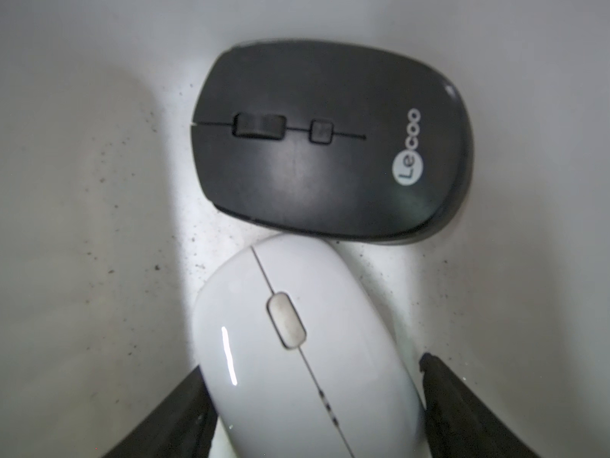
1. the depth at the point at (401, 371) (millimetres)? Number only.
80
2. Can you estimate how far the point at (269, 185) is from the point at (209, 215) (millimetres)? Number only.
35
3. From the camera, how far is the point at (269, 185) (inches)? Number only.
3.2
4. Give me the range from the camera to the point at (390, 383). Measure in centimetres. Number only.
7.8
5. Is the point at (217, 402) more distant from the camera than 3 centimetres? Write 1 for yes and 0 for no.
1
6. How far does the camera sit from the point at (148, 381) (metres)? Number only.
0.106
